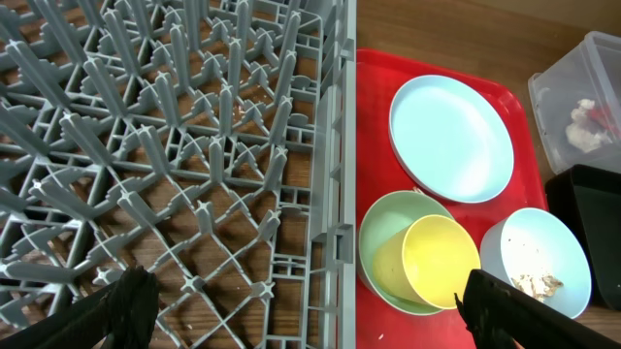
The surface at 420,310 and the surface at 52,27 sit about 41.7 centimetres from each other.
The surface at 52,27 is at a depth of 27.6 centimetres.
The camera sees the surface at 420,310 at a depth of 28.8 centimetres.
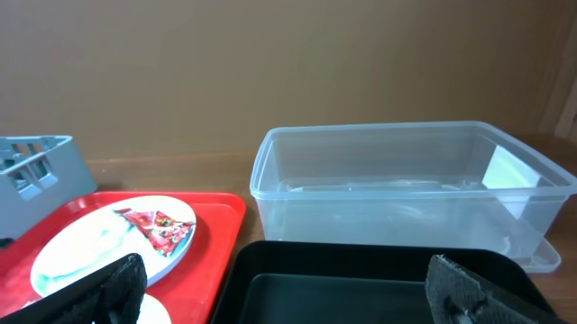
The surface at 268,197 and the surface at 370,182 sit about 24.2 centimetres from each other.
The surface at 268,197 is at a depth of 28.3 centimetres.
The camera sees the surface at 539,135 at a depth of 59.0 centimetres.
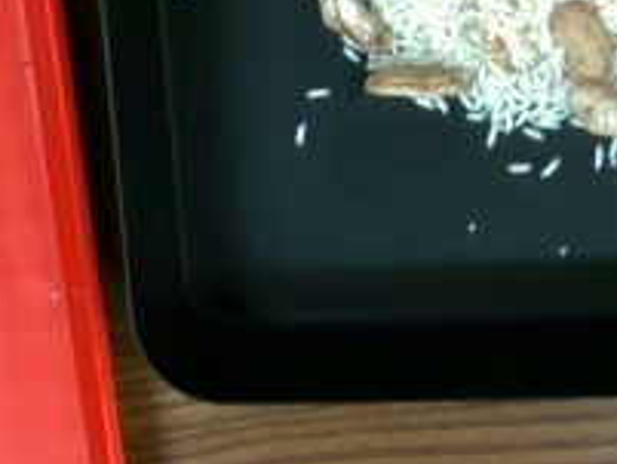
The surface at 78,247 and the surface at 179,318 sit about 3.8 centimetres from each other.
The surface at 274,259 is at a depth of 30.8 centimetres.
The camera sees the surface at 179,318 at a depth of 30.6 centimetres.
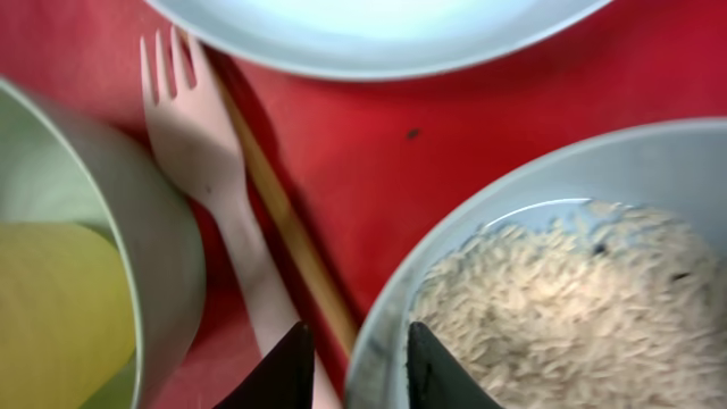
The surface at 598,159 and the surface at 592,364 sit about 5.5 centimetres from each other.
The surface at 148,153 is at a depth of 11.3 centimetres.
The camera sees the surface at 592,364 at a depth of 9.8 centimetres.
